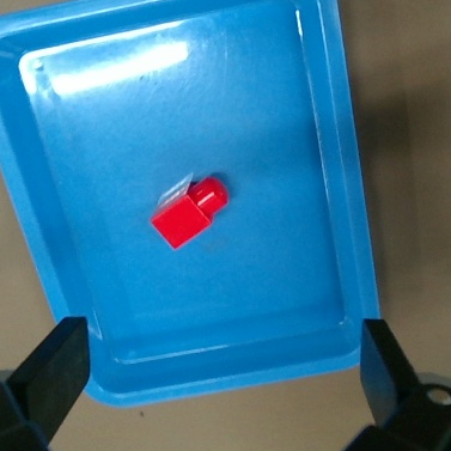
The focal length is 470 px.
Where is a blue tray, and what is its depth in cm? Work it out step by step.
Location: (113, 95)
Edge pixels: (20, 223), (356, 153)
Size in the image = √((356 - 20)² + (223 - 153)²) = 343 px
Real size ≈ 26.4 cm
Depth = focal length · real size / size in the image = 470 · 26.4 / 343 = 36.2 cm
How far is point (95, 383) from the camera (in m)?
0.401
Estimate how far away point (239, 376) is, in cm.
40.2
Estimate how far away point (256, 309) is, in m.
0.412
